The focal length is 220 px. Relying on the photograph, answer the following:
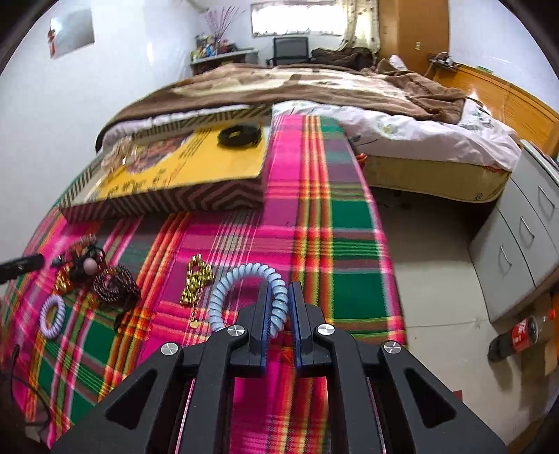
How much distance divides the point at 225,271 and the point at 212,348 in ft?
0.296

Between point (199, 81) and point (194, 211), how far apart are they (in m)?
1.141

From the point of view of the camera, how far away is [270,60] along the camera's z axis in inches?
77.21

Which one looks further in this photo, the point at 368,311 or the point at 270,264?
the point at 270,264

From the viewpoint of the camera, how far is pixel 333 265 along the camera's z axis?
0.496 feet

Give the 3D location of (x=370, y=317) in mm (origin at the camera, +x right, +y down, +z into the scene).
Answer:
(60, 54, 123)

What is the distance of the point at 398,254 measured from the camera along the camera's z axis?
0.724 meters

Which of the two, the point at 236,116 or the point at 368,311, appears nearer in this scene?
the point at 368,311

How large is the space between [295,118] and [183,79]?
2406 millimetres

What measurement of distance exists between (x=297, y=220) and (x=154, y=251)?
13.0 cm

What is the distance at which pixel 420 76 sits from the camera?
3.151 ft

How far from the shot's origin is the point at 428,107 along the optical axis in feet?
2.100

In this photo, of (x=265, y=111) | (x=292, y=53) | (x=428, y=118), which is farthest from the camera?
(x=292, y=53)

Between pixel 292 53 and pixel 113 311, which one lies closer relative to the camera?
pixel 113 311

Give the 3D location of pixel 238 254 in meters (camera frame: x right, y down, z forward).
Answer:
(-0.030, 0.015, 0.164)

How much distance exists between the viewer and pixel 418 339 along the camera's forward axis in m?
0.512

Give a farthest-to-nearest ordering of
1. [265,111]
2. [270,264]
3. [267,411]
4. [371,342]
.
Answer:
[265,111]
[270,264]
[371,342]
[267,411]

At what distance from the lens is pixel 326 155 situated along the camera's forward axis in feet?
0.841

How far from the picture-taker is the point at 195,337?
0.397 feet

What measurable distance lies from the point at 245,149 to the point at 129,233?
182 mm

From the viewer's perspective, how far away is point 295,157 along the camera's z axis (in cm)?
25.5

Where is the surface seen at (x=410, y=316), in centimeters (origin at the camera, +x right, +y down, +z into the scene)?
(43.3, 26.7, 57.0)

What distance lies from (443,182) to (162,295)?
0.817 meters
